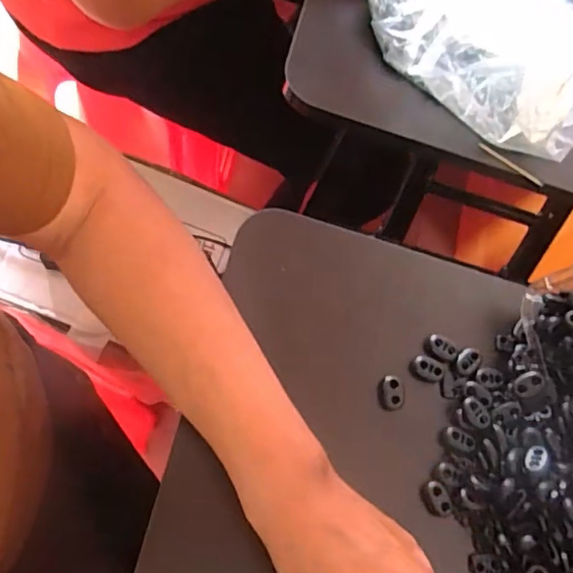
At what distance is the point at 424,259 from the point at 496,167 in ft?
0.39

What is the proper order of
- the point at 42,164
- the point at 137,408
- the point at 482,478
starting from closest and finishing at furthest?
the point at 42,164, the point at 482,478, the point at 137,408

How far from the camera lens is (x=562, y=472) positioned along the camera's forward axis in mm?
340

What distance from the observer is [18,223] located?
0.26m

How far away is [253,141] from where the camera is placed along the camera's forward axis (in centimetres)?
72.6

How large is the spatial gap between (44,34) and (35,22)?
15 mm

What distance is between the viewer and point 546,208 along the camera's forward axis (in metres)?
0.62

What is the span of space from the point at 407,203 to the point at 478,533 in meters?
0.40

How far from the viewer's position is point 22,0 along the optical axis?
1.929 ft

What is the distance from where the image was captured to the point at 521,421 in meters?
0.36

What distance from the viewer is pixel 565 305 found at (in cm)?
36.7

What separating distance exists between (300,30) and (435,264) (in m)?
0.22

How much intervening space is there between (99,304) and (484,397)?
10.02 inches

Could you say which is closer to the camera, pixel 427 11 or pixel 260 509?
pixel 260 509

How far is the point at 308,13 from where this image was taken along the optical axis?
455 mm

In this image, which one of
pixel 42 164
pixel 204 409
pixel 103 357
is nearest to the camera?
pixel 42 164

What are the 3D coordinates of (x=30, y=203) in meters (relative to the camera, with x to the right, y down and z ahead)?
(-0.124, -0.039, 0.255)

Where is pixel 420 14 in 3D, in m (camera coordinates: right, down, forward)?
(0.100, -0.206, 0.426)

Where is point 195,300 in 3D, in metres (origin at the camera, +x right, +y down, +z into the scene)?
(-0.050, 0.008, 0.290)

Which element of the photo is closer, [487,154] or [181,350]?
[181,350]

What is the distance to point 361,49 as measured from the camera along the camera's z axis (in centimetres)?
46.5

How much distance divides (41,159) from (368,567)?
0.837 ft

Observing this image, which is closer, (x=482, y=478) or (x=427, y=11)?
(x=482, y=478)
